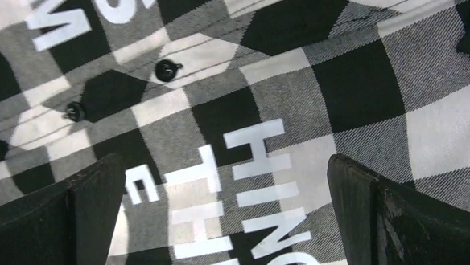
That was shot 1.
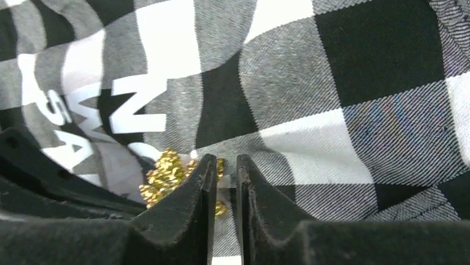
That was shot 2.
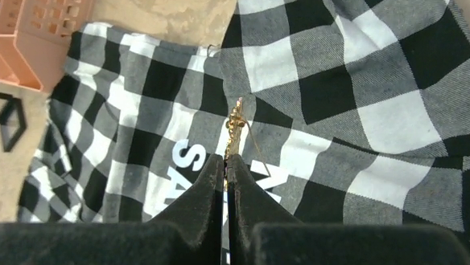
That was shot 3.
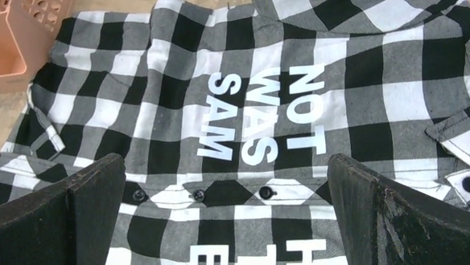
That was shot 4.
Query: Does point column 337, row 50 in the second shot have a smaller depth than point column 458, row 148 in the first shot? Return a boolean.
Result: True
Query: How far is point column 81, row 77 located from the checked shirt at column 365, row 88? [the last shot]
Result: 14.0 inches
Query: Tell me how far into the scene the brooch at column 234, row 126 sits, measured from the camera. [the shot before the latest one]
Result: 6.0 inches
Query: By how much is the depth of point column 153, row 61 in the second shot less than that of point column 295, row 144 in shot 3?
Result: 3.3 inches
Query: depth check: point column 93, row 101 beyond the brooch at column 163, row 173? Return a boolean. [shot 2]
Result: True
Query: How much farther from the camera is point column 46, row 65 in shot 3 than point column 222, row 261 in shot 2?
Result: 10.4 inches
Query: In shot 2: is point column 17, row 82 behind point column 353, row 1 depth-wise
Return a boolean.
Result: True
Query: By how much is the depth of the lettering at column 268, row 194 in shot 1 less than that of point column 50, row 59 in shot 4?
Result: 11.1 inches
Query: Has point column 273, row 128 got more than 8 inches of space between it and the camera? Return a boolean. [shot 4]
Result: True
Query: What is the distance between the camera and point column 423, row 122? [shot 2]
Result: 5.1 inches
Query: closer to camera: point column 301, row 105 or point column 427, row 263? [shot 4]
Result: Point column 427, row 263
